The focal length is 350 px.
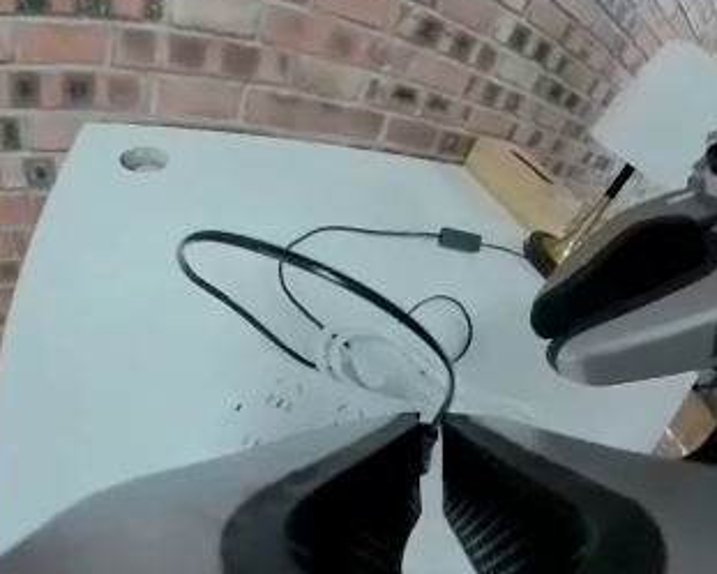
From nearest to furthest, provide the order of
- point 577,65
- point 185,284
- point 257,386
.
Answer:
point 257,386, point 185,284, point 577,65

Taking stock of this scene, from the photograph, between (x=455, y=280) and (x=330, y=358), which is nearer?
(x=330, y=358)

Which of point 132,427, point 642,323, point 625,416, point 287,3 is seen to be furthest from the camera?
point 287,3

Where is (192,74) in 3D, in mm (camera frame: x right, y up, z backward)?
(-228, 269, -398)

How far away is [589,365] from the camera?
11.5 cm

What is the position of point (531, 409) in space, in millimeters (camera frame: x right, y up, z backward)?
(158, -119, -295)

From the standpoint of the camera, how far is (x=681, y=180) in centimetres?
31.9

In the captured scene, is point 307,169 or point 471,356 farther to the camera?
point 307,169

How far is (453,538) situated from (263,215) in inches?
13.47

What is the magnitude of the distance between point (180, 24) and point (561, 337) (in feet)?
1.662

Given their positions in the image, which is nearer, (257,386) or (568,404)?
(257,386)

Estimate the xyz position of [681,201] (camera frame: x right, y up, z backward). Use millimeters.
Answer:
(164, 41, -128)

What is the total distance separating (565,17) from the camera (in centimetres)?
47.6

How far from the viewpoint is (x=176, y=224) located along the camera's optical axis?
0.328m

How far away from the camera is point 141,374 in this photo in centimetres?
22.5

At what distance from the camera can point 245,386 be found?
0.799 feet

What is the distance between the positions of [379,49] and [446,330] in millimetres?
421

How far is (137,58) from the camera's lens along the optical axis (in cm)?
35.6

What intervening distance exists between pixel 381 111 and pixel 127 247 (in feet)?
1.423

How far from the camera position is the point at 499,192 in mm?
612

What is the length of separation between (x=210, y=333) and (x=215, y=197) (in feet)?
0.586

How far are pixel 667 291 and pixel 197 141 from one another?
516mm

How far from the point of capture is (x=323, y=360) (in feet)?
0.821
